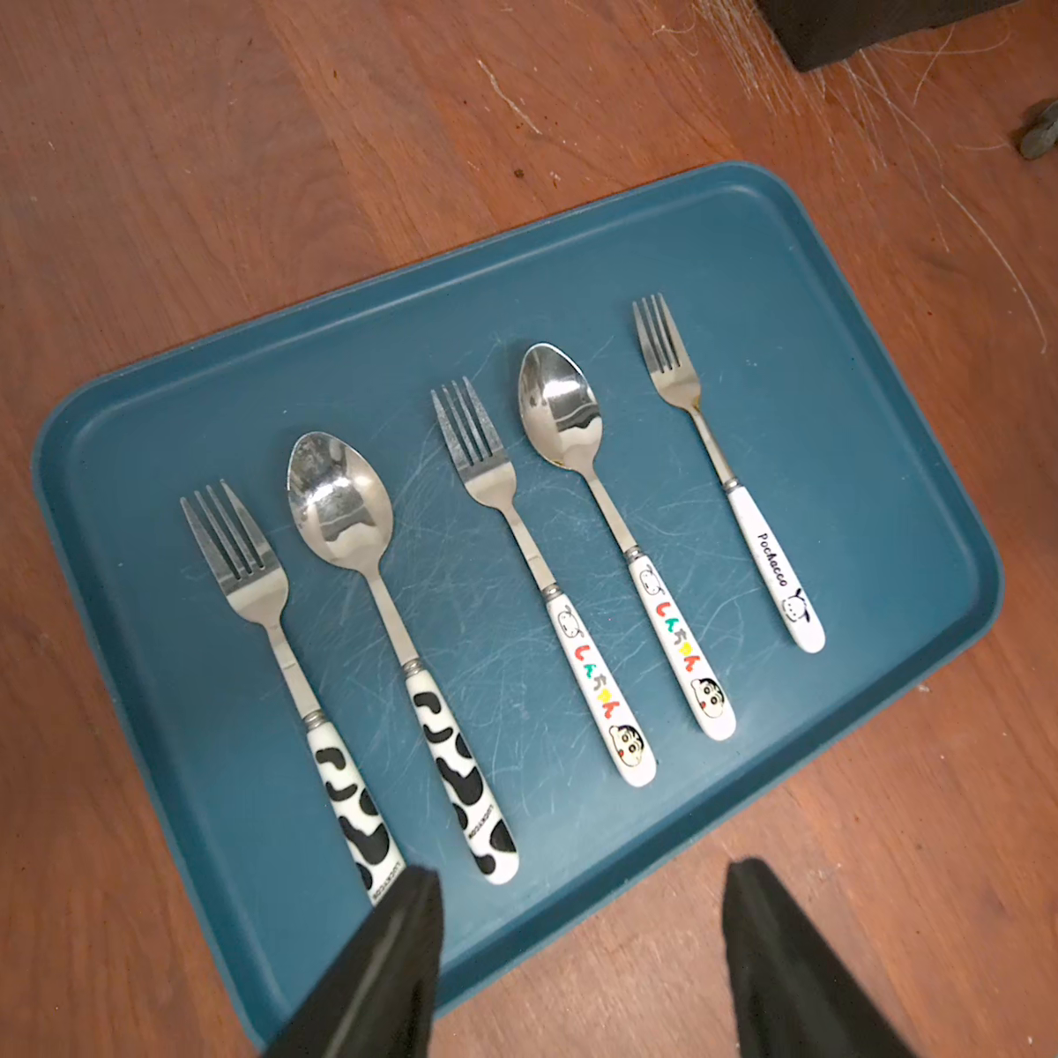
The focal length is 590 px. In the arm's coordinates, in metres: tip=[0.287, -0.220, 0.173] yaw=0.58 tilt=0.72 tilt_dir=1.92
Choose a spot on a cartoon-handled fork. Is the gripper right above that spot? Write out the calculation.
Cartoon-handled fork: pixel (541, 586)
Going straight down, the gripper lands at: (517, 756)
Error right in the picture ≈ 0.007 m
Error up in the picture ≈ 0.066 m
Picture right, in the arm's axes = (cos(yaw), sin(yaw)) = (cos(0.58), sin(0.58)) = (0.836, 0.548)
Picture up, in the arm's axes = (-sin(yaw), cos(yaw)) = (-0.548, 0.836)
Move = error right × picture right + error up × picture up = 0.007 × (0.836, 0.548) + 0.066 × (-0.548, 0.836) = (-0.030, 0.059) m
New position = tip + move = (0.287, -0.220) + (-0.030, 0.059) = (0.257, -0.161) m
Length of the move = √((-0.030)² + 0.059²) = 0.066 m
Lined up (within 0.02 m)? 0.066 ≥ 0.02, so no
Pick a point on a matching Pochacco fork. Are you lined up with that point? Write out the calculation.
Matching Pochacco fork: pixel (749, 514)
Going straight down, the gripper lands at: (517, 756)
Error right in the picture ≈ 0.105 m
Error up in the picture ≈ 0.101 m
Picture right, in the arm's axes = (cos(yaw), sin(yaw)) = (cos(0.58), sin(0.58)) = (0.836, 0.548)
Picture up, in the arm's axes = (-sin(yaw), cos(yaw)) = (-0.548, 0.836)
Move = error right × picture right + error up × picture up = 0.105 × (0.836, 0.548) + 0.101 × (-0.548, 0.836) = (0.032, 0.142) m
New position = tip + move = (0.287, -0.220) + (0.032, 0.142) = (0.319, -0.078) m
Length of the move = √(0.032² + 0.142²) = 0.146 m
Lined up (within 0.02 m)? 0.146 ≥ 0.02, so no
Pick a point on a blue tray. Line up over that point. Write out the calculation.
Blue tray: pixel (853, 367)
Going straight down, the gripper lands at: (517, 756)
Error right in the picture ≈ 0.174 m
Error up in the picture ≈ 0.182 m
Picture right, in the arm's axes = (cos(yaw), sin(yaw)) = (cos(0.58), sin(0.58)) = (0.836, 0.548)
Picture up, in the arm's axes = (-sin(yaw), cos(yaw)) = (-0.548, 0.836)
Move = error right × picture right + error up × picture up = 0.174 × (0.836, 0.548) + 0.182 × (-0.548, 0.836) = (0.046, 0.248) m
New position = tip + move = (0.287, -0.220) + (0.046, 0.248) = (0.333, 0.028) m
Length of the move = √(0.046² + 0.248²) = 0.252 m
Lined up before the move (within 0.02 m)? 0.252 ≥ 0.02, so no
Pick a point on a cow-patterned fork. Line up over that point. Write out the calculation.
Cow-patterned fork: pixel (267, 614)
Going straight down, the gripper lands at: (517, 756)
Error right in the picture ≈ -0.101 m
Error up in the picture ≈ 0.053 m
Picture right, in the arm's axes = (cos(yaw), sin(yaw)) = (cos(0.58), sin(0.58)) = (0.836, 0.548)
Picture up, in the arm's axes = (-sin(yaw), cos(yaw)) = (-0.548, 0.836)
Move = error right × picture right + error up × picture up = -0.101 × (0.836, 0.548) + 0.053 × (-0.548, 0.836) = (-0.113, -0.011) m
New position = tip + move = (0.287, -0.220) + (-0.113, -0.011) = (0.174, -0.231) m
Length of the move = √((-0.113)² + (-0.011)²) = 0.114 m
Lined up before the move (within 0.02 m)? 0.114 ≥ 0.02, so no
